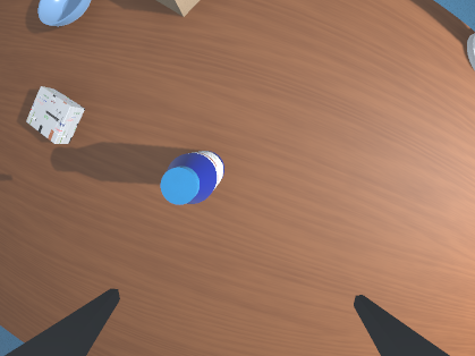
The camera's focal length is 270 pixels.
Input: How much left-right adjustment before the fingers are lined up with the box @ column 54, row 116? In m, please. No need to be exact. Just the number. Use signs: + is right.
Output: -0.26
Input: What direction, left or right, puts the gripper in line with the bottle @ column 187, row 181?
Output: left
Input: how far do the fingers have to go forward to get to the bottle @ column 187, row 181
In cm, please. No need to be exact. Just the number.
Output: 11
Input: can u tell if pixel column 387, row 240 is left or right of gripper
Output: right
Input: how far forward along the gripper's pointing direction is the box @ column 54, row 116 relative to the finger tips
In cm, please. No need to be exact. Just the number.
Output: 23
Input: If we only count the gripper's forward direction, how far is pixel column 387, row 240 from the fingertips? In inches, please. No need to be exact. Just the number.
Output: 10
